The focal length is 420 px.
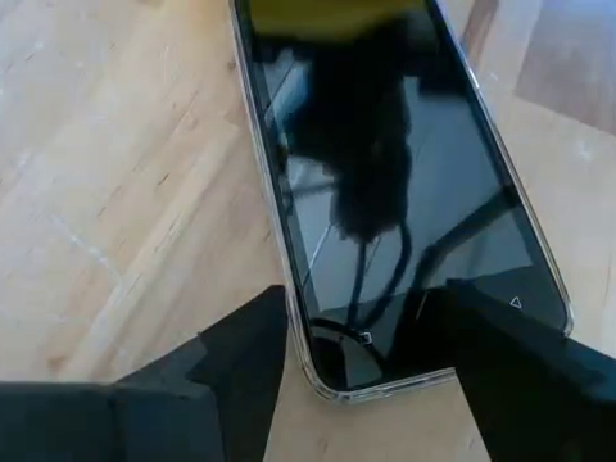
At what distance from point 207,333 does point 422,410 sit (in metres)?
0.062

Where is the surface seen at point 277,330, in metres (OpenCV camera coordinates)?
(-0.006, 0.021, 0.088)

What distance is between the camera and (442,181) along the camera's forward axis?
120mm

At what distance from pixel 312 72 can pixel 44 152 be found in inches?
3.25

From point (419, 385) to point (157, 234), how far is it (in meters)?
0.080

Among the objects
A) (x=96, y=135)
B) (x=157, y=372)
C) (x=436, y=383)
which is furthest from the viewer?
(x=96, y=135)

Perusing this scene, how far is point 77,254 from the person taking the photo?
11.2 cm

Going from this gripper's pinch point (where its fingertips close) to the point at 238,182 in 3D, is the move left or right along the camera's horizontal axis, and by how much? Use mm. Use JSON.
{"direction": "left", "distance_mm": 33}

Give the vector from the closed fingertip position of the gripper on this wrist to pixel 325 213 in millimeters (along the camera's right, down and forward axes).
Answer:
(-8, -25, 6)

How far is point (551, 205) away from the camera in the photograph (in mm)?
128

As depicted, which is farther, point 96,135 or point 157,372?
point 96,135

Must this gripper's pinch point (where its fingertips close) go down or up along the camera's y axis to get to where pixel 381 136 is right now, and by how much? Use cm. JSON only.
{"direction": "up", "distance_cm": 4.9}

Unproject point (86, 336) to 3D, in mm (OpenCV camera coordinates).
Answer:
(-56, 27, 105)

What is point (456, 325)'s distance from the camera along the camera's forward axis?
0.083 metres

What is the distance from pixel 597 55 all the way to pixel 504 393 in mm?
145

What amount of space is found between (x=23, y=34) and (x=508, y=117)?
0.161 meters

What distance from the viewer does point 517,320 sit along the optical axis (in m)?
0.081

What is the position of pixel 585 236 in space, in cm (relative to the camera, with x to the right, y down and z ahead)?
(8.6, 0.2, 12.5)

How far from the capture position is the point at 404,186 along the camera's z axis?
0.391 feet

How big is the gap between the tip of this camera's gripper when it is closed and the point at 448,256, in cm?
2.9

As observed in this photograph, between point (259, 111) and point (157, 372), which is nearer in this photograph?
point (157, 372)

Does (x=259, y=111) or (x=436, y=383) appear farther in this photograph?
(x=259, y=111)

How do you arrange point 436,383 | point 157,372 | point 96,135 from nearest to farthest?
1. point 157,372
2. point 436,383
3. point 96,135

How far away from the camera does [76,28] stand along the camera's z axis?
0.450 feet

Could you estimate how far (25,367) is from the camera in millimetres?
102

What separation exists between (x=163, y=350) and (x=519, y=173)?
0.386 feet

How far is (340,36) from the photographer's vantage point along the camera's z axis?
0.447 ft
